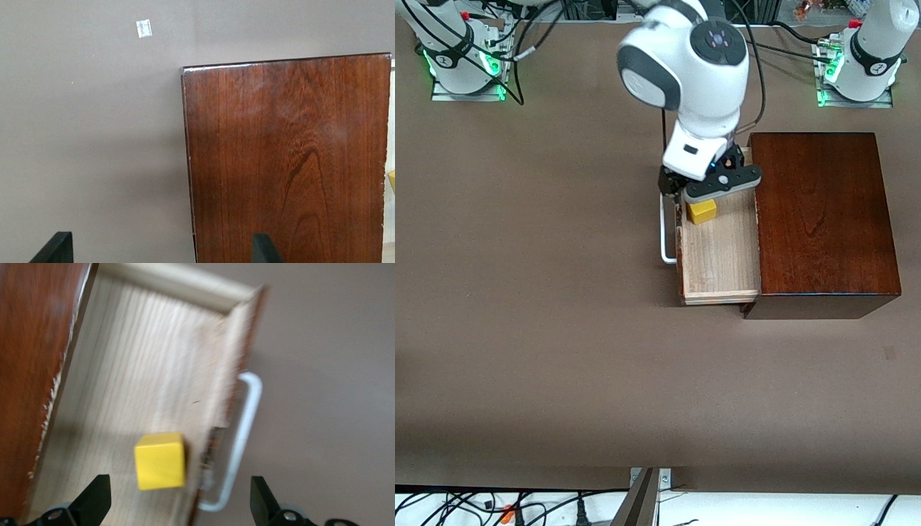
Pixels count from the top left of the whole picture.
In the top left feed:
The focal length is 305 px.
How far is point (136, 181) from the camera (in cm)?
59.5
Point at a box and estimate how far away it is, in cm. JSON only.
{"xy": [286, 168], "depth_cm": 38.7}
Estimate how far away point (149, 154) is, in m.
0.587
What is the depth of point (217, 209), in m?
0.392
